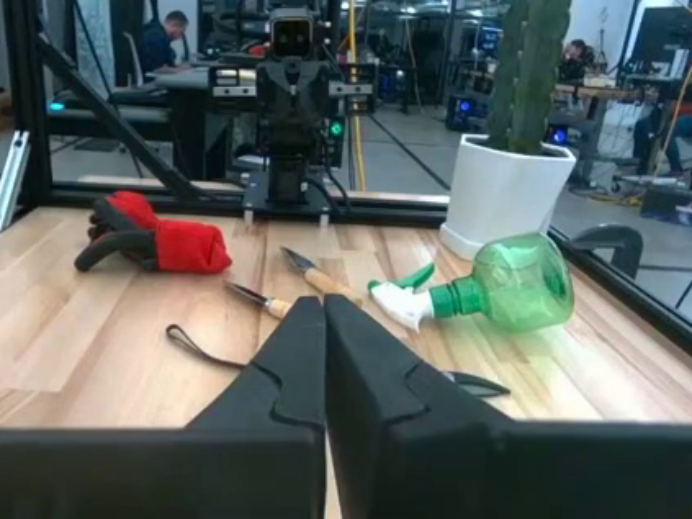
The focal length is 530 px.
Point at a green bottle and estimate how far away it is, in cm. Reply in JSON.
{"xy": [516, 288], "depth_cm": 46.2}
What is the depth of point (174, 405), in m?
0.368
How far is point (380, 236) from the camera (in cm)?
71.8
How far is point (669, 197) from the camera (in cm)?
390.0
